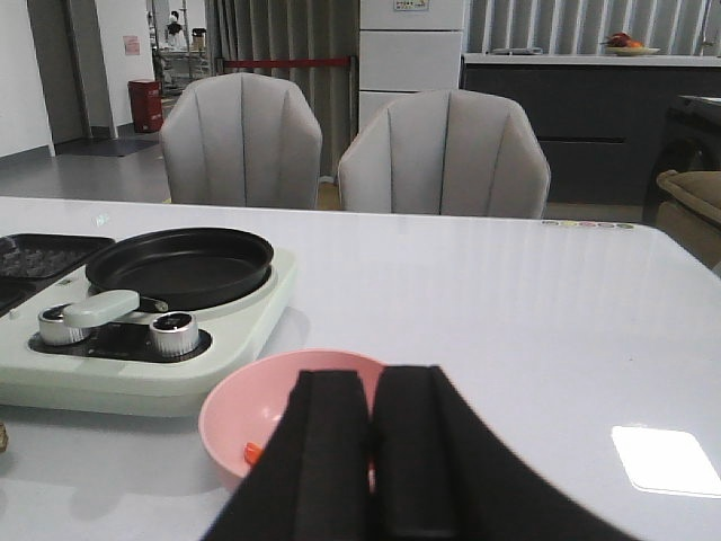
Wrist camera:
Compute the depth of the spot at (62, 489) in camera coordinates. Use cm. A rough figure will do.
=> Approximately 36 centimeters.
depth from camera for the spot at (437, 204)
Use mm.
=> Roughly 1370 millimeters.
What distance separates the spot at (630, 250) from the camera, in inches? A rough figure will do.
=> It's about 30 inches away.
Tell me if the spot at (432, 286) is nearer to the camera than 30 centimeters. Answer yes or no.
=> no
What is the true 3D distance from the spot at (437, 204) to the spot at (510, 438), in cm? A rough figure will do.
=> I get 101 centimeters.
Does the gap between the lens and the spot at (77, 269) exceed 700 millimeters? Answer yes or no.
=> no
